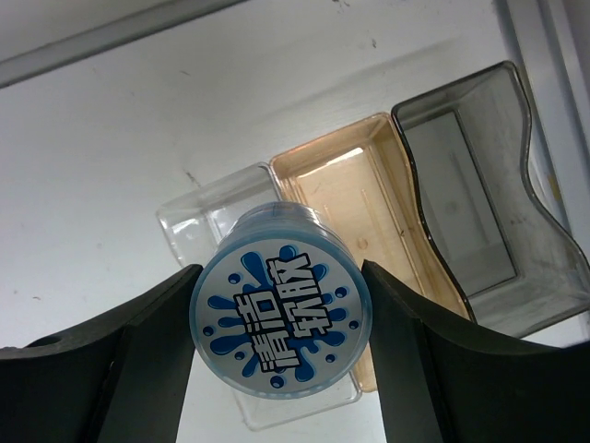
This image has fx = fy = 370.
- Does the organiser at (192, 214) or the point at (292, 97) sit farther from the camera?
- the point at (292, 97)
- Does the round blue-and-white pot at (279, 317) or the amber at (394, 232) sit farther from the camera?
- the amber
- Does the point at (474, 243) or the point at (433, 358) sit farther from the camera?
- the point at (474, 243)
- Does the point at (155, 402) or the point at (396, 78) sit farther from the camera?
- the point at (396, 78)
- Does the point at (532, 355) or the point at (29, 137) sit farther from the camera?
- the point at (29, 137)
